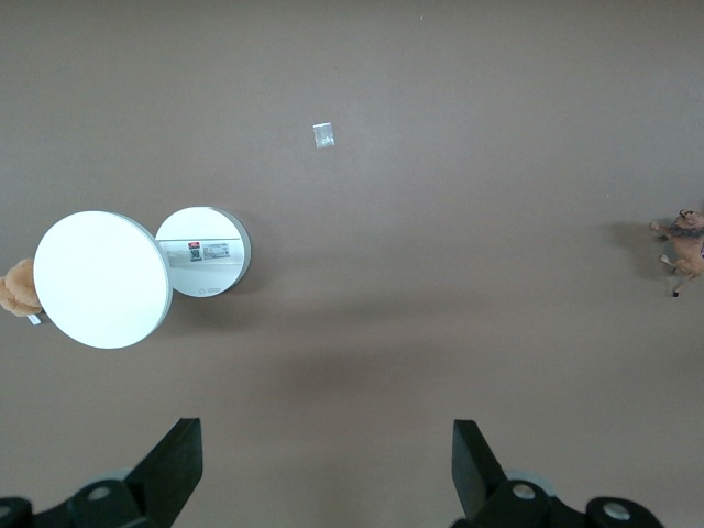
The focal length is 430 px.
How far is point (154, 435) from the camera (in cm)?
61.9
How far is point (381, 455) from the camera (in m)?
0.63
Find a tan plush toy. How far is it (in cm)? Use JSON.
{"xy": [18, 294], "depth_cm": 54.6}
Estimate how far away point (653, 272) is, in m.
0.59
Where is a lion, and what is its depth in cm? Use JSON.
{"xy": [685, 233], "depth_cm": 54.0}
